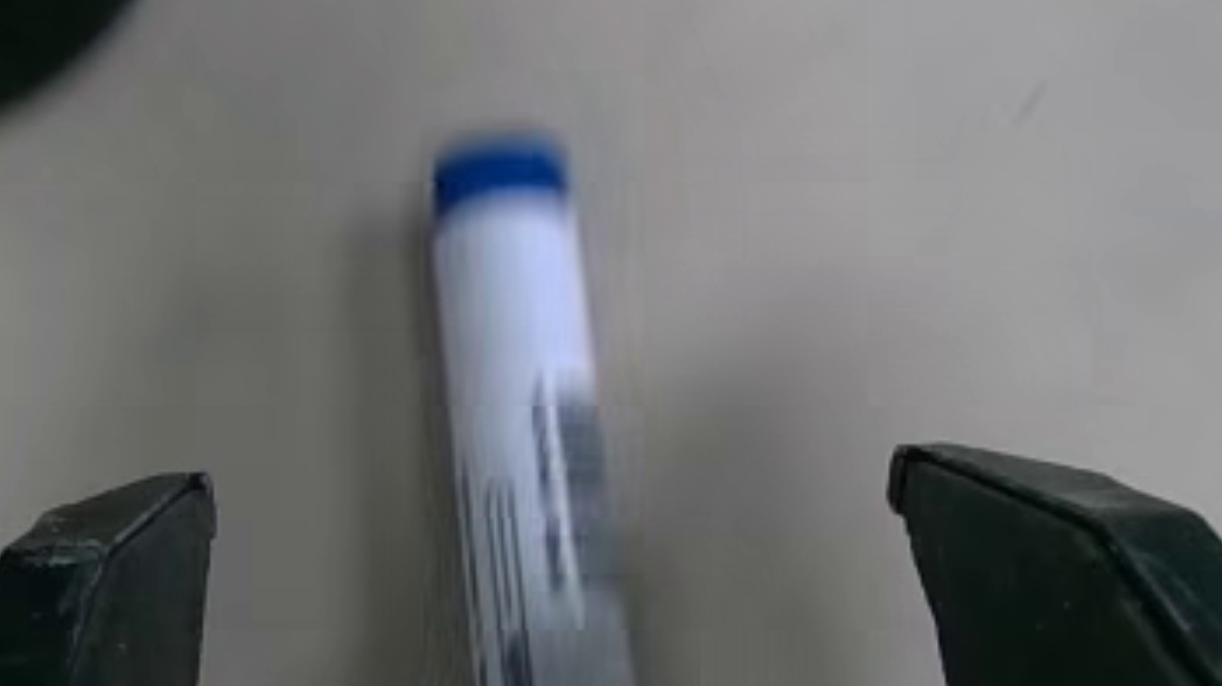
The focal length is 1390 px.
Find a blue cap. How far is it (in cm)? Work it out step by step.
Location: (495, 166)
Opposite edges: (436, 185), (563, 160)
Apparent size = √((563 - 436)² + (185 - 160)²) = 129 px
Actual size ≈ 1.2 cm
Depth = focal length × actual size / apparent size = 1390 × 1.2 / 129 = 12.9 cm
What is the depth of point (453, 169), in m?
0.125
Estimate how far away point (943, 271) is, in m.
0.122
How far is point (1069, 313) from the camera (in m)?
0.119
